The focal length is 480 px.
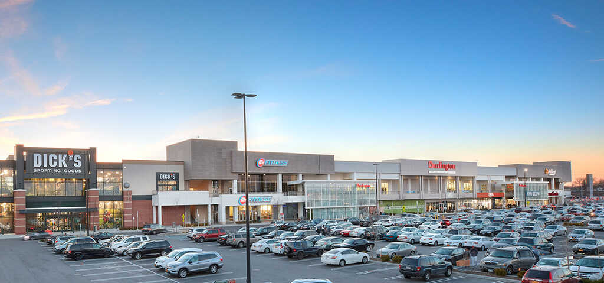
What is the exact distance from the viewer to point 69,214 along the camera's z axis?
74.6m

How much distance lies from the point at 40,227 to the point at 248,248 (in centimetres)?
6023

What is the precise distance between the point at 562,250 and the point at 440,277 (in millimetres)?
18519

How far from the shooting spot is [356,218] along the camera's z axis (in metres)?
78.1

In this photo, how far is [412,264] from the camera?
96.4ft

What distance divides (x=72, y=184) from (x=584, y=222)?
77.5 meters

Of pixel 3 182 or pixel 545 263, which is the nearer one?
pixel 545 263

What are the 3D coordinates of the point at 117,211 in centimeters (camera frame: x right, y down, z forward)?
(-3066, 1158, 7925)

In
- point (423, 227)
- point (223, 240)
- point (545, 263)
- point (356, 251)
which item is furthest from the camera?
point (423, 227)

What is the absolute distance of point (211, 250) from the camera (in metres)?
46.1

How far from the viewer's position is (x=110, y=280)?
99.1 feet

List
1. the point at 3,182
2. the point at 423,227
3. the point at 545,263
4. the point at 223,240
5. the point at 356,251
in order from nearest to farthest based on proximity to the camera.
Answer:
the point at 545,263 < the point at 356,251 < the point at 223,240 < the point at 423,227 < the point at 3,182

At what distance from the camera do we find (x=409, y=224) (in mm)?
67750

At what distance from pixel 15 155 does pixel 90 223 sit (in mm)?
15134

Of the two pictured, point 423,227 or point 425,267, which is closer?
point 425,267

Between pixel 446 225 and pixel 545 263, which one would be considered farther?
pixel 446 225

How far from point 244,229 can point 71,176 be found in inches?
1482

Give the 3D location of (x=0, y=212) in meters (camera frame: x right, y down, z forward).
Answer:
(-44.48, 10.52, 70.25)

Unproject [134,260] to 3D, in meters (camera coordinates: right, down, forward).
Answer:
(-13.74, 9.79, 39.16)

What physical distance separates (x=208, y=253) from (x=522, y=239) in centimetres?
2712

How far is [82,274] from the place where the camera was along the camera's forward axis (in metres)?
32.8

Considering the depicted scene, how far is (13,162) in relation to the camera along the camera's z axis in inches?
2822

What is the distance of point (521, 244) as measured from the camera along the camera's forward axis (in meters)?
39.4
